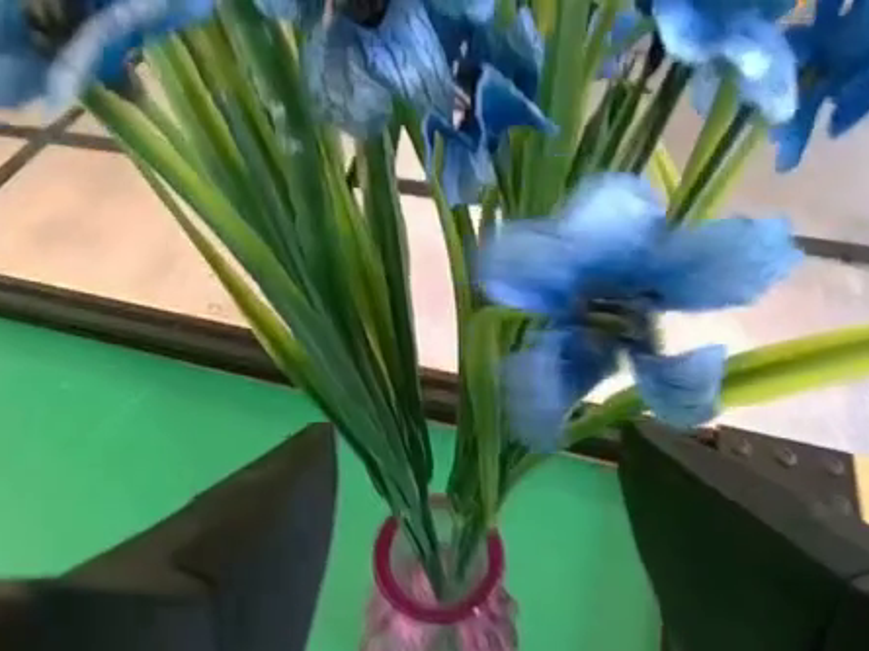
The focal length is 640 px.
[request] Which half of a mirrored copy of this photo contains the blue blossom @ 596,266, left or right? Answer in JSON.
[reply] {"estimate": "left"}
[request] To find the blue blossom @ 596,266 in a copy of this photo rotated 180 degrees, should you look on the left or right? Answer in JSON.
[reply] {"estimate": "left"}
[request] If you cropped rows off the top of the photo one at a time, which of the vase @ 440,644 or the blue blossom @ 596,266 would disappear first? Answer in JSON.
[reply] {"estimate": "the blue blossom"}
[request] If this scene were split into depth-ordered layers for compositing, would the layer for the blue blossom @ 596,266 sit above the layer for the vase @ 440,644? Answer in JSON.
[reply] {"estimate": "yes"}
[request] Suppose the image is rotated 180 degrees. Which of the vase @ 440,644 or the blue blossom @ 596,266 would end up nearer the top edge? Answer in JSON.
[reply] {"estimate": "the vase"}
